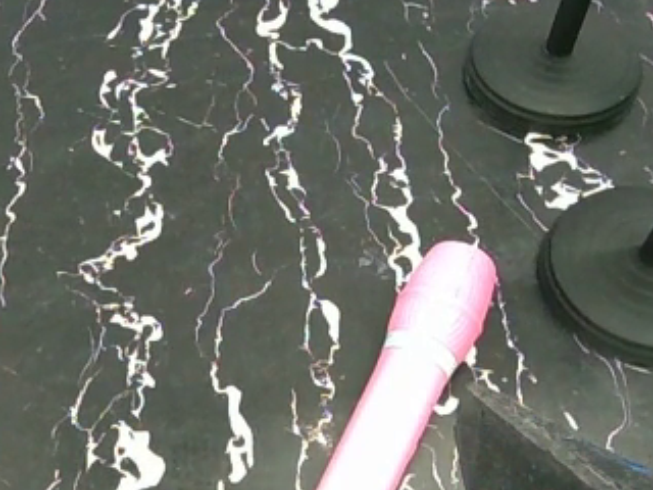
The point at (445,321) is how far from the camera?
approximately 15.7 in

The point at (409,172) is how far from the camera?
approximately 19.8 in

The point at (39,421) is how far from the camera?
approximately 15.8 in

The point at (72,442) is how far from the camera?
approximately 15.6 in

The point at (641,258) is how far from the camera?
approximately 17.5 in

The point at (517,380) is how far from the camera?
approximately 16.7 in

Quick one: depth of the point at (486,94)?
approximately 20.8 in

